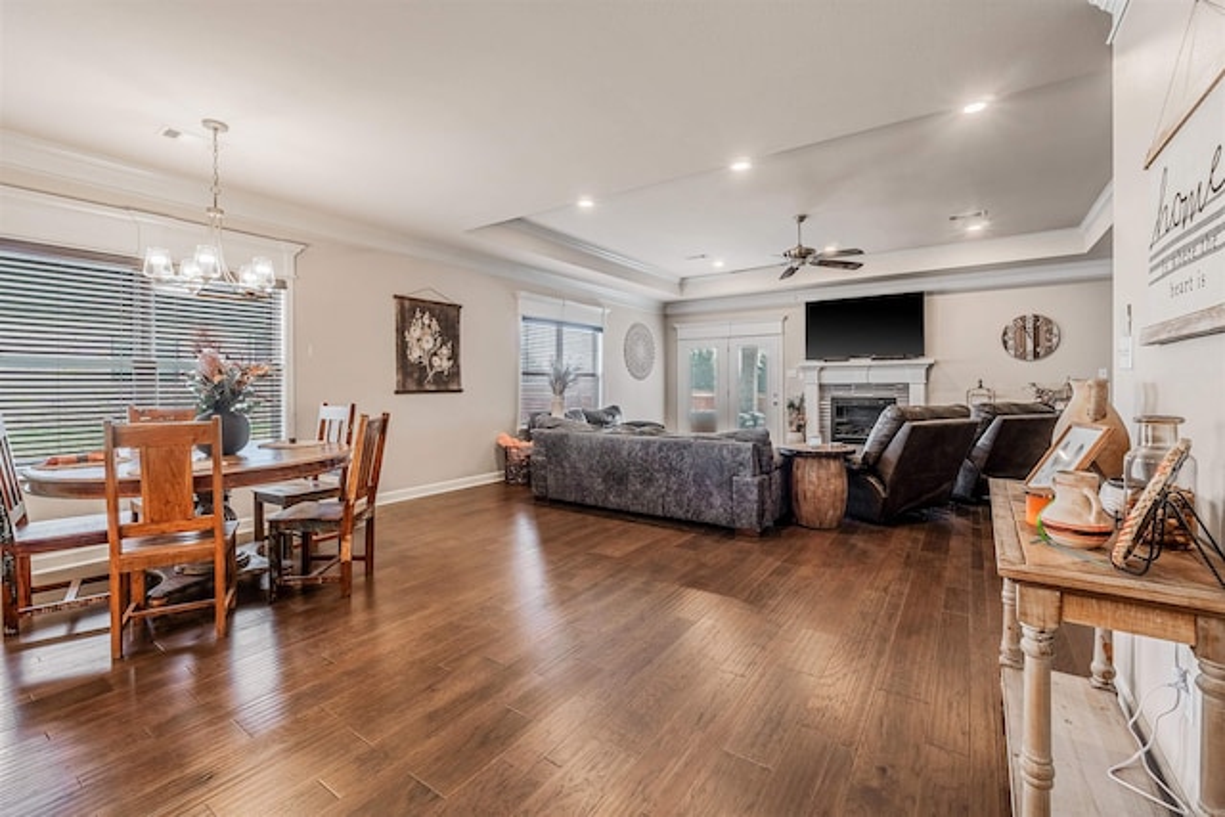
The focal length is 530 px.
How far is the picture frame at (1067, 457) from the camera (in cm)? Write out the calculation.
Endpoints: (1026, 488), (1108, 428)
Physical size ≈ 30.2 cm
Apparent size = √((1108 − 1026)² + (488 − 428)²) = 102 px
Distance = focal length × physical size / apparent size = 530 × 30.2 / 102 = 156.9 cm
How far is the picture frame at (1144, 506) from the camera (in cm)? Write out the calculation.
Endpoints: (1179, 439), (1140, 574)
Physical size ≈ 28.7 cm
Apparent size = √((1179 − 1140)² + (574 − 439)²) = 141 px
Distance = focal length × physical size / apparent size = 530 × 28.7 / 141 = 107.9 cm
